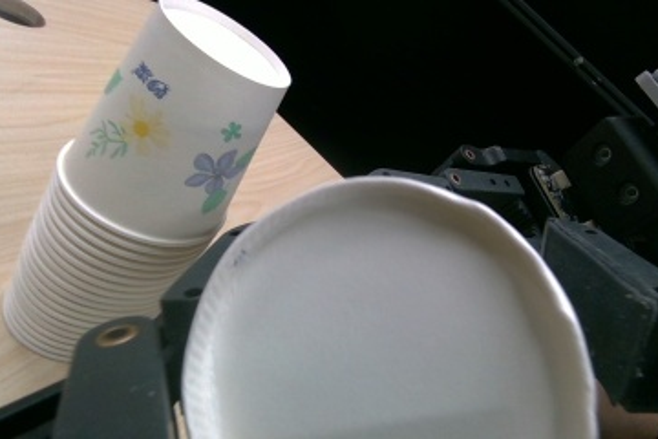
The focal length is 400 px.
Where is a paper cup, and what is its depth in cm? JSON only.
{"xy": [159, 152], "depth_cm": 14.4}
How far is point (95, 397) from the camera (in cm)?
5.2
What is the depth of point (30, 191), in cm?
25.3
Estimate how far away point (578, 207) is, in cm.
17.1
